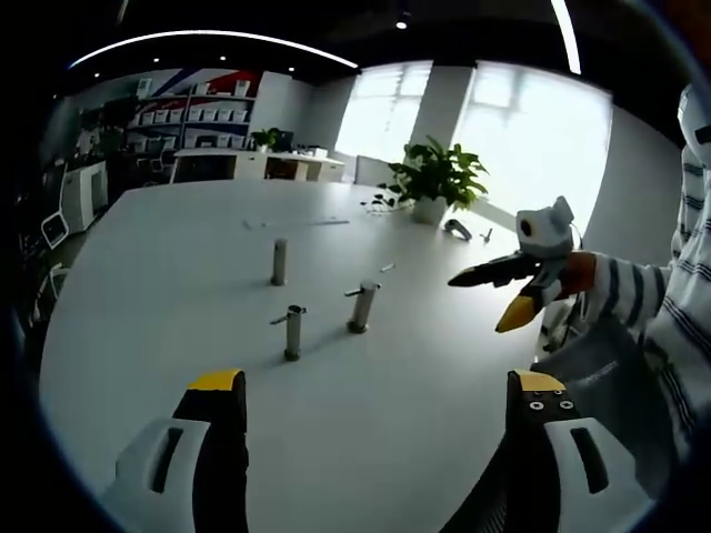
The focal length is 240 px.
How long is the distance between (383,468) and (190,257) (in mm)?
411

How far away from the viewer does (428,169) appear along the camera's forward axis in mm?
849

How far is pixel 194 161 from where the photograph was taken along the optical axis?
10.047ft

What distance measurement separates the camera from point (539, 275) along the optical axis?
227 mm

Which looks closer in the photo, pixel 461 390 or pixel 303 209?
pixel 461 390

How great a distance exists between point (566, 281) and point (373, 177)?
1.710 meters

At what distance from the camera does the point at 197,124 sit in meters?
2.951

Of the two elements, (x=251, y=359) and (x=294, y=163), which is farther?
(x=294, y=163)

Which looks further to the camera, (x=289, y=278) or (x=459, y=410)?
(x=289, y=278)

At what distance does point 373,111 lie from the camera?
10.553 ft

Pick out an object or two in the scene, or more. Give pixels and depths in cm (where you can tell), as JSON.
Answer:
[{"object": "leafy green potted plant", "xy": [439, 178], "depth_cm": 83.8}, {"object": "striped sleeve", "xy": [627, 291]}]

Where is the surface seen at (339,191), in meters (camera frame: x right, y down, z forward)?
(-0.155, -0.377, 1.059)

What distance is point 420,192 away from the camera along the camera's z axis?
830mm

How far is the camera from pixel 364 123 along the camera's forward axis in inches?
133.21

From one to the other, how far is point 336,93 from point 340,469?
526.3 centimetres

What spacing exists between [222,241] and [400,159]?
3146 mm

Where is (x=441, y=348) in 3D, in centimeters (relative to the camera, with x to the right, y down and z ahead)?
(9.5, 10.5, 30.1)

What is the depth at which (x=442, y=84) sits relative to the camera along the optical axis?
7.203 ft
